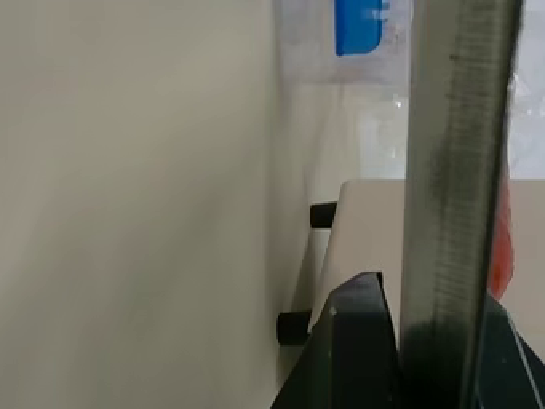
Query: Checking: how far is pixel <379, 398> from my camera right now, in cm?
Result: 6.1 cm
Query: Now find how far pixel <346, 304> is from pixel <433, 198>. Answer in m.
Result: 0.025 m
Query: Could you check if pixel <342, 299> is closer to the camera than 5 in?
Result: yes
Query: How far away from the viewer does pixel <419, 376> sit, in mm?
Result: 61 mm
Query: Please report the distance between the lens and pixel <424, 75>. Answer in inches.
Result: 2.2 in
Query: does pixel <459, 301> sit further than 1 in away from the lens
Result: yes
